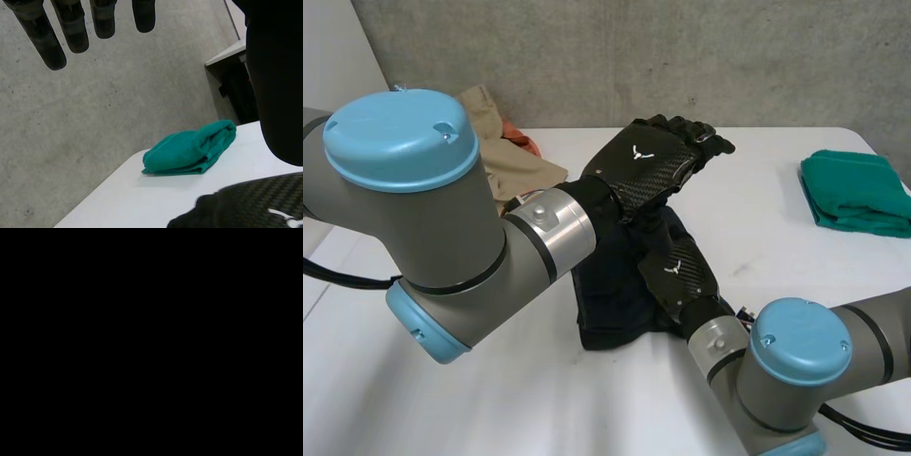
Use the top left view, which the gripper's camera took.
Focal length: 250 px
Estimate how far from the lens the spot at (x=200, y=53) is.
1.692 m
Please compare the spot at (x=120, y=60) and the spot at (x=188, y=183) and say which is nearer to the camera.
the spot at (x=188, y=183)
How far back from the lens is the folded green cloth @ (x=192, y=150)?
0.537 m
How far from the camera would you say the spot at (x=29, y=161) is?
0.644 m
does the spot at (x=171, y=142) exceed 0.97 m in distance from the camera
no
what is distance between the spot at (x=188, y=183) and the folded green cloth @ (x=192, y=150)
0.070 m
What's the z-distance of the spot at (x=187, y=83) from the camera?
1.437 m
